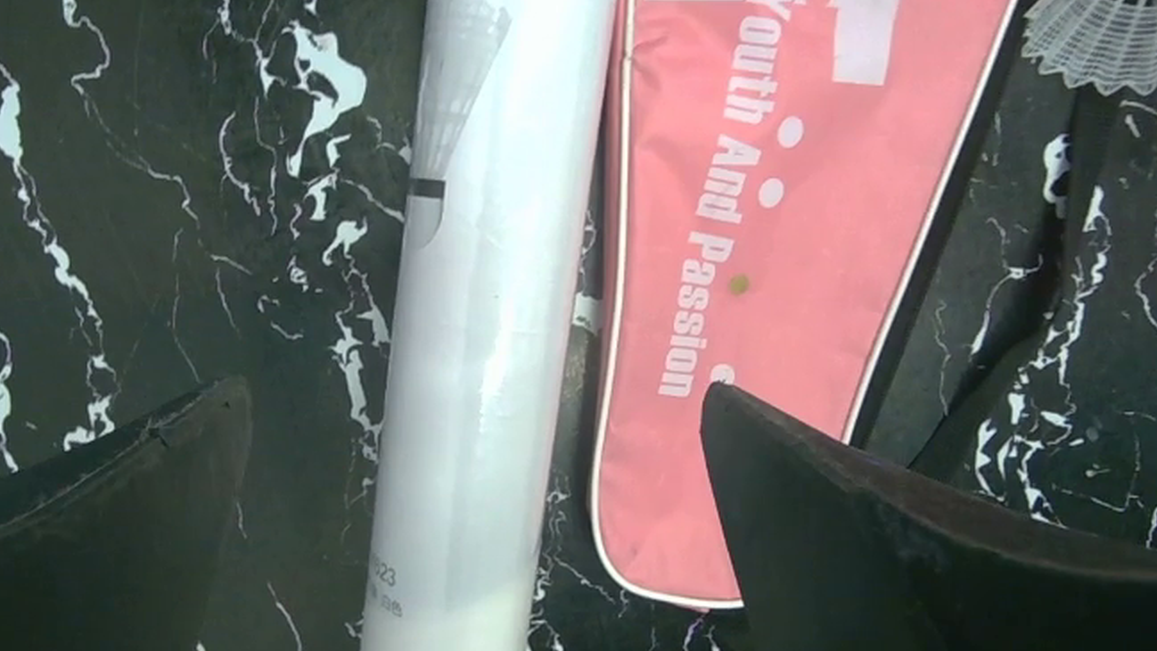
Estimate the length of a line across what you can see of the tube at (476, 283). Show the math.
Real span ≈ 6.1 cm
Edges: (399, 274), (571, 294)
Span in the image = sqrt((571 - 399)^2 + (294 - 274)^2) = 173 px
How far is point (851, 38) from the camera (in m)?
0.298
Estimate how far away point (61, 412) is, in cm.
31.6
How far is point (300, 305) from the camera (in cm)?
31.6
